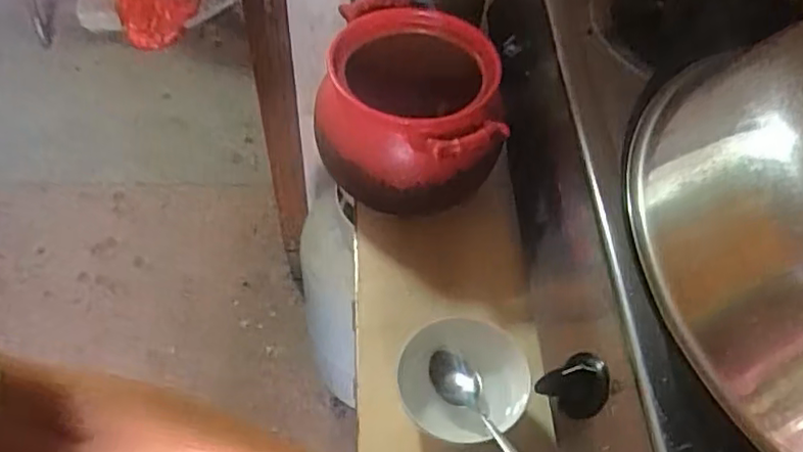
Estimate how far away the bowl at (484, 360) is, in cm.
56.6
